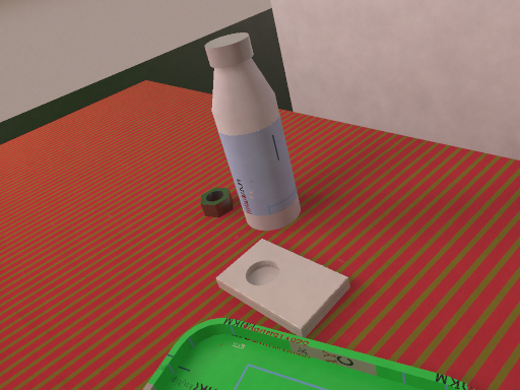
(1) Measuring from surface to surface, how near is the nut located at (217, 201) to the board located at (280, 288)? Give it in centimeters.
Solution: Around 6.4 centimetres
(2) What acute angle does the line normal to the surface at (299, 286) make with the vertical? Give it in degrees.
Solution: Around 0 degrees
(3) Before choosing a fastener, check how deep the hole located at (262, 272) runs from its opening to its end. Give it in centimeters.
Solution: Around 0.6 centimetres
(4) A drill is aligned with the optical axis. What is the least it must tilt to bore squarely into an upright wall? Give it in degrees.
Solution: Around 32 degrees
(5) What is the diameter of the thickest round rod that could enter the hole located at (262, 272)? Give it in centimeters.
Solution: Around 2.4 centimetres
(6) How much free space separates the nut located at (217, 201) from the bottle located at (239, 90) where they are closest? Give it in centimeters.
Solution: Around 1.6 centimetres
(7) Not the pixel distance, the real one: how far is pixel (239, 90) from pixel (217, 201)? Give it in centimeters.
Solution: Around 11.5 centimetres
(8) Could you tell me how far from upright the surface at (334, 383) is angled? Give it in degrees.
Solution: Around 90 degrees
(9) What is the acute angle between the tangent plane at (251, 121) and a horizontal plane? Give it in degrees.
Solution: Around 90 degrees
